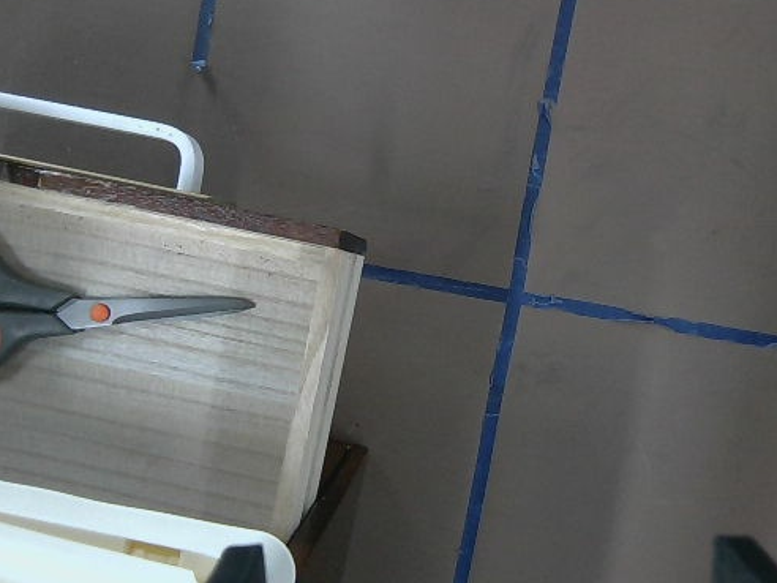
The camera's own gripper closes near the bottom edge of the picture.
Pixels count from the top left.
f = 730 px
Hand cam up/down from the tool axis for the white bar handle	Up
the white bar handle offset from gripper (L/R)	5.1 inches left
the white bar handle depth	14.1 inches
